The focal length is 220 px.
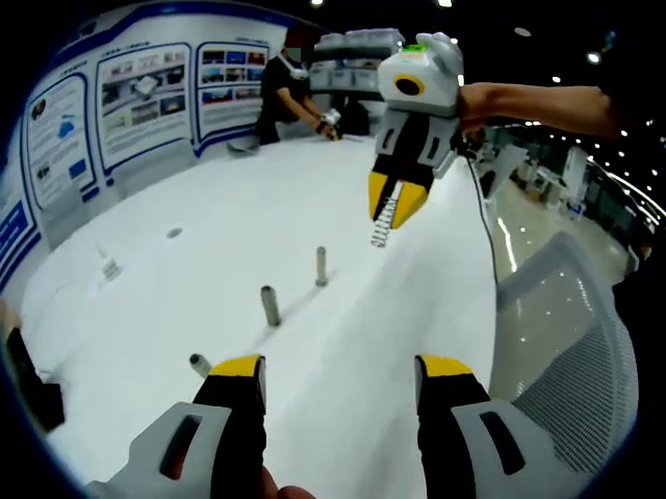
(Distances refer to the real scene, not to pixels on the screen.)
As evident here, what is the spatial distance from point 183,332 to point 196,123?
2189 mm

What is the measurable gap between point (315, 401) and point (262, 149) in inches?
47.18

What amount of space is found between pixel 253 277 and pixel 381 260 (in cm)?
19.6

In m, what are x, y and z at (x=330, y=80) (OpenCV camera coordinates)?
(-0.075, -2.047, 2.003)

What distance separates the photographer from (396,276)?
0.32m

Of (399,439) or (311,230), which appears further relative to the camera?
(311,230)

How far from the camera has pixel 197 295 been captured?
10.22 inches

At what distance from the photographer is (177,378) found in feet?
0.53

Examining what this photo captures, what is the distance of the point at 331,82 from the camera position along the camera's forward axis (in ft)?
6.62

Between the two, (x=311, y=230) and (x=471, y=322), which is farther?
(x=311, y=230)

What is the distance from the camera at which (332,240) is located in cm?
37.9

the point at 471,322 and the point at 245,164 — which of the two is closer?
the point at 471,322

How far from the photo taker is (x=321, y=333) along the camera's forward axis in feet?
0.77

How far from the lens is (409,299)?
0.920 feet

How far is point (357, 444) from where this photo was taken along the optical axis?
0.455ft

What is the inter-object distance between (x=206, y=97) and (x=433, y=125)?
2.31 metres

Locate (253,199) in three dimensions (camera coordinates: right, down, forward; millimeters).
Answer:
(-206, -138, 508)
